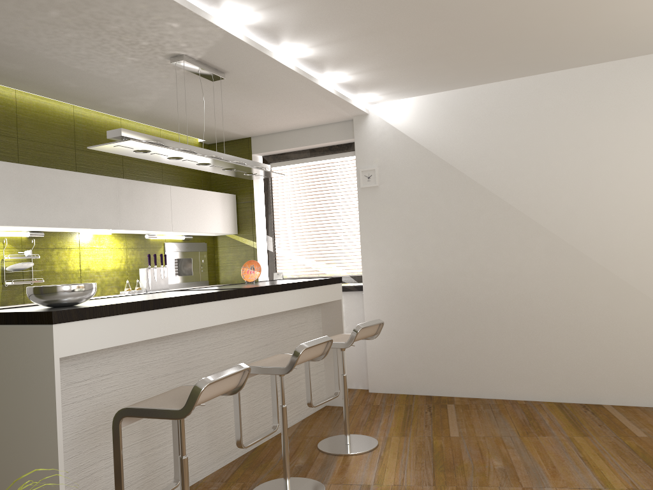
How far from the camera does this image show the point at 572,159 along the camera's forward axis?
184 inches

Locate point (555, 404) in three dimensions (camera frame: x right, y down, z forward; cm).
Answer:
(188, 131, 465)

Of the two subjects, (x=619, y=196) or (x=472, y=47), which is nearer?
(x=472, y=47)

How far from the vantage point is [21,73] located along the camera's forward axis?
12.6 feet

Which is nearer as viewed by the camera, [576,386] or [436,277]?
[576,386]

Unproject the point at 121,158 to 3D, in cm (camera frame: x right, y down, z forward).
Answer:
(-187, -79, 517)

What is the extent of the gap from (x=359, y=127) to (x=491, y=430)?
297cm

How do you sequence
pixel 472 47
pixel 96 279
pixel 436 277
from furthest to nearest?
pixel 436 277 → pixel 96 279 → pixel 472 47

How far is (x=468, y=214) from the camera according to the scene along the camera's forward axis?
502 centimetres

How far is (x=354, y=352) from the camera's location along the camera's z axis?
18.4 feet

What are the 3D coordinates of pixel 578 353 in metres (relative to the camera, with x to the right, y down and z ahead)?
(2.07, 0.89, 4.64)

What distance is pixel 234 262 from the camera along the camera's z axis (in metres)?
6.23

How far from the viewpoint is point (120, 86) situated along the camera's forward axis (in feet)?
13.8

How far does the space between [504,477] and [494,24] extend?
2.79 m

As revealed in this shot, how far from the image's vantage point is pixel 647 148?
443 cm

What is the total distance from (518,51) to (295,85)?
170 centimetres

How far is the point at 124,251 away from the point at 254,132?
181 centimetres

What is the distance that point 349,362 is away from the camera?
18.5 ft

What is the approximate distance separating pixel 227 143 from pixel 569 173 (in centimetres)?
353

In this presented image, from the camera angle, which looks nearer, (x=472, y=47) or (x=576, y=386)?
(x=472, y=47)

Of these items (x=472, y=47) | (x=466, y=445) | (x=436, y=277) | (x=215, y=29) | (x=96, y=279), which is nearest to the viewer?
(x=215, y=29)

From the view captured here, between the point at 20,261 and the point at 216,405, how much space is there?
6.24ft

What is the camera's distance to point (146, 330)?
2.81 m
